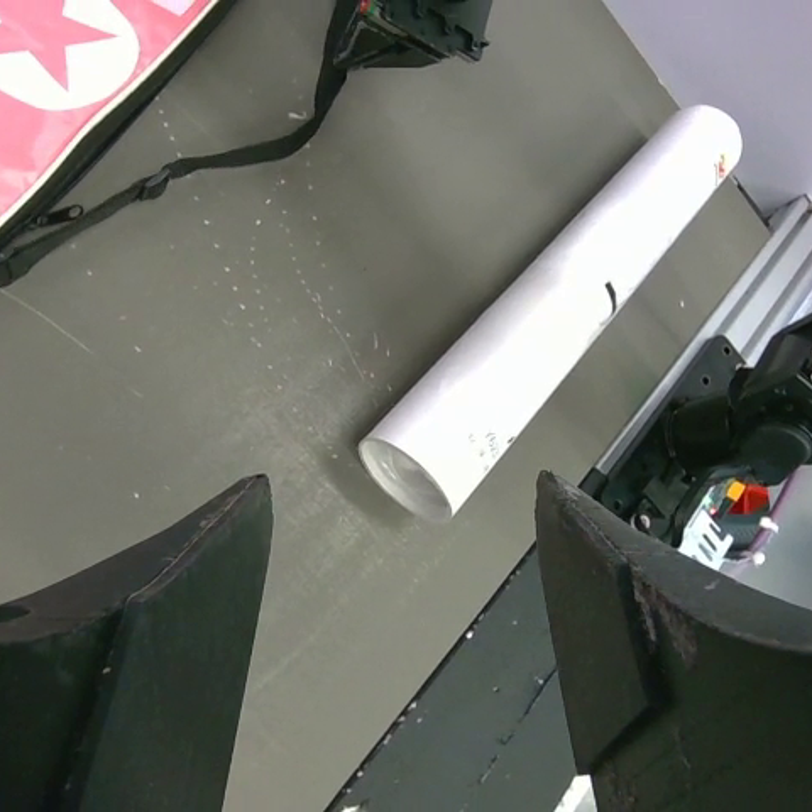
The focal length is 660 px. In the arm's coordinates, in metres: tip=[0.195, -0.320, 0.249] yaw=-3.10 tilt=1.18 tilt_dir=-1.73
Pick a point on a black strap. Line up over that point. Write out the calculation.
Black strap: pixel (9, 266)
Going straight down, the gripper lands at: (223, 545)
Gap right in the image ~ -0.118 m
Gap up in the image ~ 0.131 m
Image right, in the arm's axes = (cos(yaw), sin(yaw)) = (cos(-3.10), sin(-3.10)) = (-0.999, -0.042)
Image up, in the arm's axes = (-sin(yaw), cos(yaw)) = (0.042, -0.999)
Move = gap right * image right + gap up * image up = -0.118 * (-0.999, -0.042) + 0.131 * (0.042, -0.999) = (0.123, -0.126) m
New position = tip + move = (0.195, -0.320) + (0.123, -0.126) = (0.318, -0.446) m
Length of the move = sqrt(0.123**2 + (-0.126)**2) = 0.176 m
Lined up before the move (within 0.02 m)? 0.176 >= 0.02, so no
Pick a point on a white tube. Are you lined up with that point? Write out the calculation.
White tube: pixel (430, 452)
Going straight down, the gripper lands at: (223, 545)
Gap right in the image ~ 0.094 m
Gap up in the image ~ 0.047 m
Image right, in the arm's axes = (cos(yaw), sin(yaw)) = (cos(-3.10), sin(-3.10)) = (-0.999, -0.042)
Image up, in the arm's axes = (-sin(yaw), cos(yaw)) = (0.042, -0.999)
Move = gap right * image right + gap up * image up = 0.094 * (-0.999, -0.042) + 0.047 * (0.042, -0.999) = (-0.092, -0.051) m
New position = tip + move = (0.195, -0.320) + (-0.092, -0.051) = (0.103, -0.371) m
Length of the move = sqrt((-0.092)**2 + (-0.051)**2) = 0.105 m
Lined up (within 0.02 m)? 0.105 >= 0.02, so no
